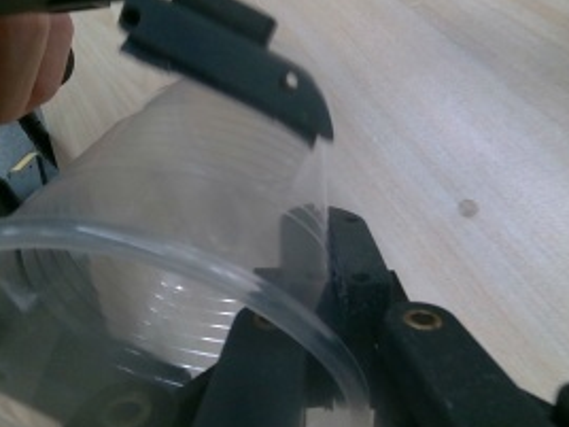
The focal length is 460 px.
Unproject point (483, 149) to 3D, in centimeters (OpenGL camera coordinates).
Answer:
(6.8, 2.2, -15.9)

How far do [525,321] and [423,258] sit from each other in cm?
3.5

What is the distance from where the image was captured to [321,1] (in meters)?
0.217

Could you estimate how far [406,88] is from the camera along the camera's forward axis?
7.10 inches

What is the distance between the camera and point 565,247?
0.452ft

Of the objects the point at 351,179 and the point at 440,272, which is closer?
the point at 440,272

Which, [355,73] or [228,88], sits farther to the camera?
[355,73]

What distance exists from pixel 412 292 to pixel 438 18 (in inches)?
4.33

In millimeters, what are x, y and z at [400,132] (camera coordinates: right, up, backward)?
(44, 30, -175)

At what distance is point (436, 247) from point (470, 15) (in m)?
0.093

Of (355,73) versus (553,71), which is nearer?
(553,71)

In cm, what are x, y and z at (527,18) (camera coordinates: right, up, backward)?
(8.8, 7.1, -16.7)

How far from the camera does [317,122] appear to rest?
7.5 centimetres

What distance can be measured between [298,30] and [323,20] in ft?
0.042

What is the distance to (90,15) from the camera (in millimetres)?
309

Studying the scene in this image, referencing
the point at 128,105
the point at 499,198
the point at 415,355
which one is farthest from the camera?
the point at 128,105

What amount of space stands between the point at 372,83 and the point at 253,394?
0.156 metres

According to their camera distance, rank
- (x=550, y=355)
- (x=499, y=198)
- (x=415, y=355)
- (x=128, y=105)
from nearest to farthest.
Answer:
(x=415, y=355), (x=550, y=355), (x=499, y=198), (x=128, y=105)

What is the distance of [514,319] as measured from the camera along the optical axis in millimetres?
138

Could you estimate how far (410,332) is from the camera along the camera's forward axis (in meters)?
0.069

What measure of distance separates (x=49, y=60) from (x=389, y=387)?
0.129 metres

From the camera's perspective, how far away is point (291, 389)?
2.34 inches

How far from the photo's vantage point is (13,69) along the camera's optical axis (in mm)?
122
